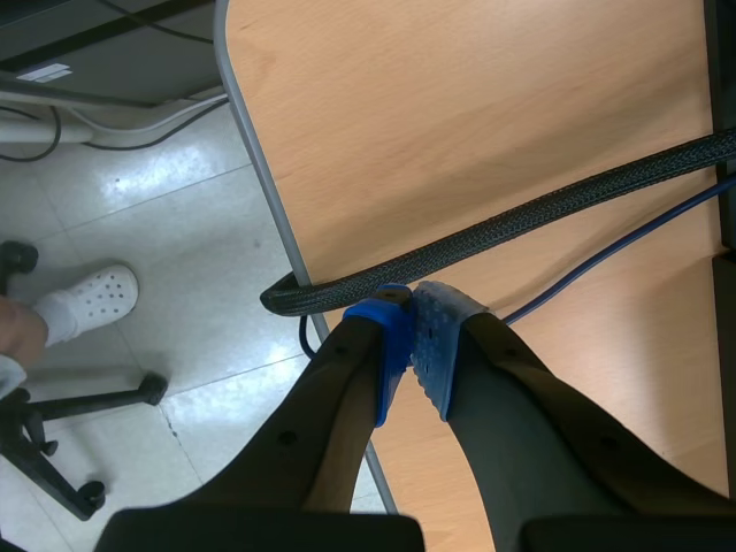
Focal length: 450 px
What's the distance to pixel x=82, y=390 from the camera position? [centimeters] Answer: 110 centimeters
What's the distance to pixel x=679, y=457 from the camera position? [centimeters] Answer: 30 centimeters
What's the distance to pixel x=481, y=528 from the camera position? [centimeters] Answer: 32 centimeters
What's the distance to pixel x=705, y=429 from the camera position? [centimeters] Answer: 30 centimeters
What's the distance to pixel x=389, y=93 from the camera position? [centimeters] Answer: 24 centimeters
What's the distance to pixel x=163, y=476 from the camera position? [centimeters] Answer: 118 centimeters
